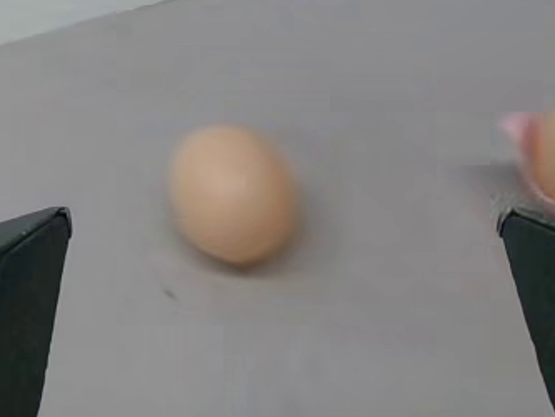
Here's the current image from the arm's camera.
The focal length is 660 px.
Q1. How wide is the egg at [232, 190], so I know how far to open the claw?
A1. About 39 millimetres

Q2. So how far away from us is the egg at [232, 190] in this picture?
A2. About 197 millimetres

